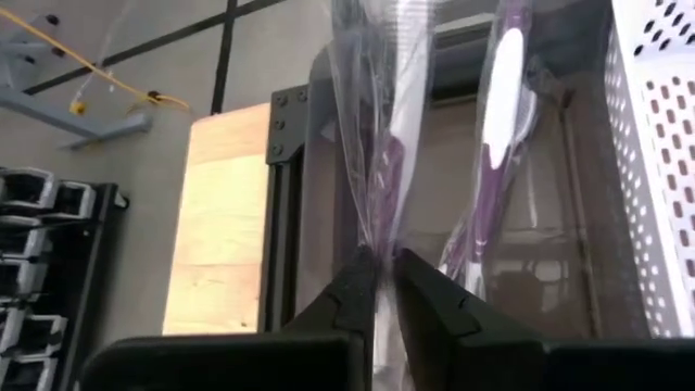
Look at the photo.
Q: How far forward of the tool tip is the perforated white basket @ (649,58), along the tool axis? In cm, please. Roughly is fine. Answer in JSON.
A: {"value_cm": 11}
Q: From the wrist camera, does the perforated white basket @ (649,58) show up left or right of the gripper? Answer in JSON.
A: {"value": "right"}
